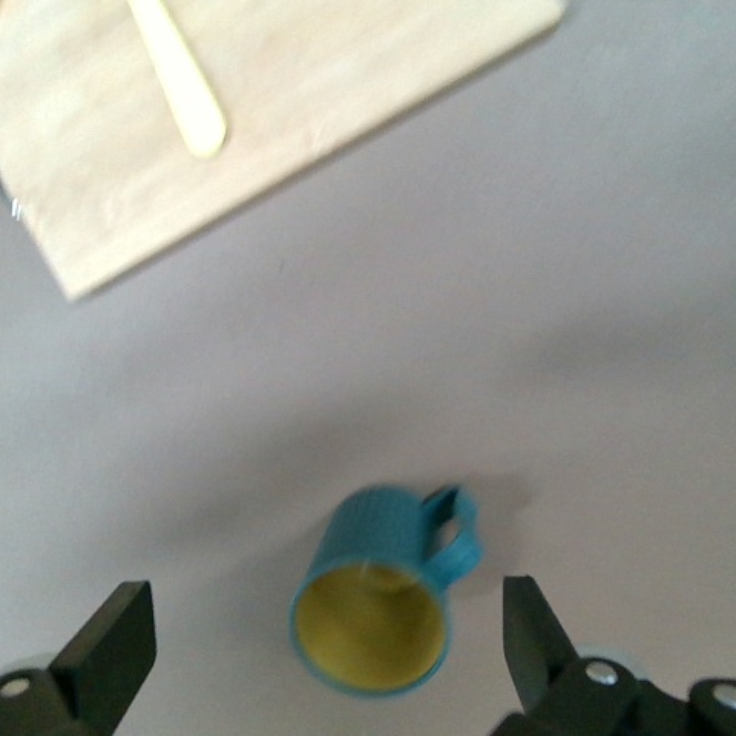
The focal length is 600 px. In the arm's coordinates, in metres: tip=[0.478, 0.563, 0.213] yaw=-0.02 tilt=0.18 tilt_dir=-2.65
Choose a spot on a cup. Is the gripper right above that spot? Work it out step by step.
Cup: at (390, 597)
Going straight down, the gripper lands at: (405, 397)
Error right in the image: about -0.007 m
Error up in the image: about -0.120 m
Image right, in the arm's axes = (cos(yaw), sin(yaw)) = (cos(-0.02), sin(-0.02)) = (1.000, -0.020)
Image up, in the arm's axes = (-sin(yaw), cos(yaw)) = (0.020, 1.000)
Move = error right * image right + error up * image up = -0.007 * (1.000, -0.020) + (-0.120) * (0.020, 1.000) = (-0.009, -0.120) m
Goal = tip + move = (0.478, 0.563) + (-0.009, -0.120) = (0.469, 0.443) m
Distance to move = sqrt((-0.009)^2 + (-0.120)^2) = 0.120 m
Lined up (within 0.02 m)? 0.120 >= 0.02, so no
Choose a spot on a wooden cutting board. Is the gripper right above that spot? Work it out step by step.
Wooden cutting board: at (55, 83)
Going straight down, the gripper lands at: (405, 397)
Error right in the image: about -0.199 m
Error up in the image: about 0.186 m
Image right, in the arm's axes = (cos(yaw), sin(yaw)) = (cos(-0.02), sin(-0.02)) = (1.000, -0.020)
Image up, in the arm's axes = (-sin(yaw), cos(yaw)) = (0.020, 1.000)
Move = error right * image right + error up * image up = -0.199 * (1.000, -0.020) + 0.186 * (0.020, 1.000) = (-0.195, 0.190) m
Goal = tip + move = (0.478, 0.563) + (-0.195, 0.190) = (0.283, 0.753) m
Distance to move = sqrt((-0.195)^2 + 0.190^2) = 0.272 m
Lined up (within 0.02 m)? 0.272 >= 0.02, so no
